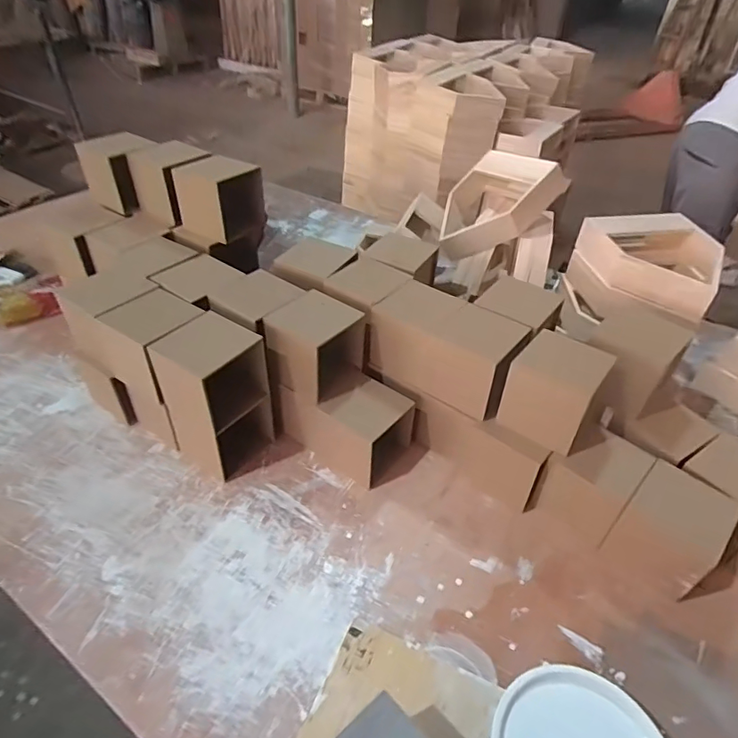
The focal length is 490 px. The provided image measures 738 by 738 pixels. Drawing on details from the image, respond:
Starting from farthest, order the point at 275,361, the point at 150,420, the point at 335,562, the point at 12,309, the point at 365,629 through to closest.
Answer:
the point at 12,309
the point at 150,420
the point at 275,361
the point at 335,562
the point at 365,629

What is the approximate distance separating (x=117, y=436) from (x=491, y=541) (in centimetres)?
63.5

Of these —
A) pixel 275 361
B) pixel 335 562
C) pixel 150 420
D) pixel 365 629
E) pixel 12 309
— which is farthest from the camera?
pixel 12 309

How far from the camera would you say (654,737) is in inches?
18.98

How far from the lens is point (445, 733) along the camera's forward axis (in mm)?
525

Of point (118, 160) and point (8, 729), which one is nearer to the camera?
point (118, 160)

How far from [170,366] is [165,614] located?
1.065 ft

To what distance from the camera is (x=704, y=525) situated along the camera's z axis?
0.633m

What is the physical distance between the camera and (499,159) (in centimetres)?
109.2

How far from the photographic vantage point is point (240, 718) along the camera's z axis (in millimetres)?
541

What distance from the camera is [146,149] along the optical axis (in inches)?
36.62

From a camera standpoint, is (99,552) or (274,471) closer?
(99,552)

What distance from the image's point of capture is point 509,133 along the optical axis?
5.147 feet

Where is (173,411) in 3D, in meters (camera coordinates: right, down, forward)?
(-0.301, 0.065, 0.762)

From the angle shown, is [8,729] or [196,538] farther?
[8,729]

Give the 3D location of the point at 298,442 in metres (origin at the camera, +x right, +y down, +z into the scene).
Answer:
(-0.120, 0.124, 0.837)

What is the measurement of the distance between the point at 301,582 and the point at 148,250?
2.099 feet

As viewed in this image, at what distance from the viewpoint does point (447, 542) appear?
0.705 m

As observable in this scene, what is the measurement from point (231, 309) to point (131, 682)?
51.5 centimetres

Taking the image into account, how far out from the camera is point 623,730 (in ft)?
1.598

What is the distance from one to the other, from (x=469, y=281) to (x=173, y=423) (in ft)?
2.146

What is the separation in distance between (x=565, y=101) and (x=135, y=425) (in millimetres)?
2015

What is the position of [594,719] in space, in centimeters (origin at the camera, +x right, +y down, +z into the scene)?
(22.6, 35.1, 49.6)
